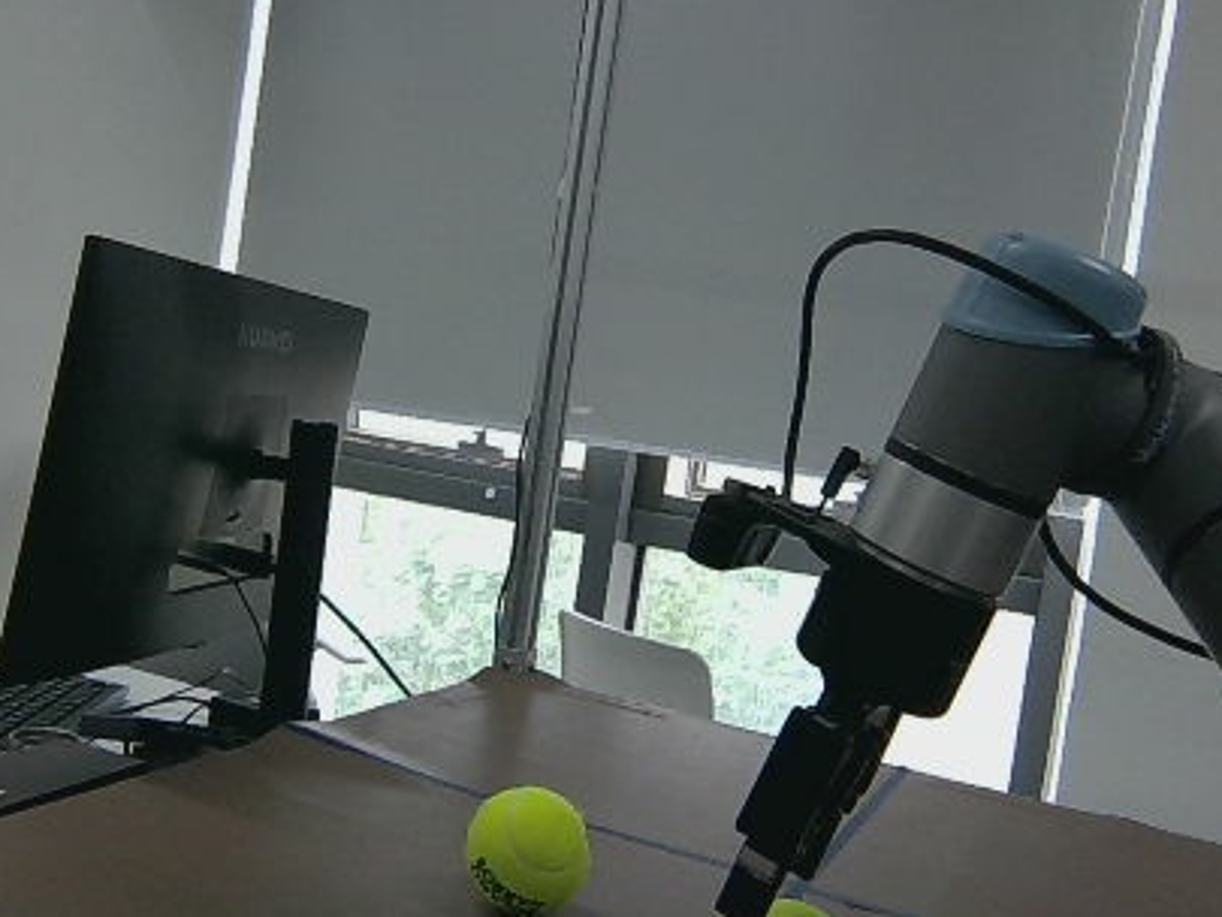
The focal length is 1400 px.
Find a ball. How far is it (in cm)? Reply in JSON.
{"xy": [526, 834], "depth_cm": 75.3}
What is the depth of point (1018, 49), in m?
2.246
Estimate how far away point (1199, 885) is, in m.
1.012
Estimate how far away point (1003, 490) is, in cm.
58.6
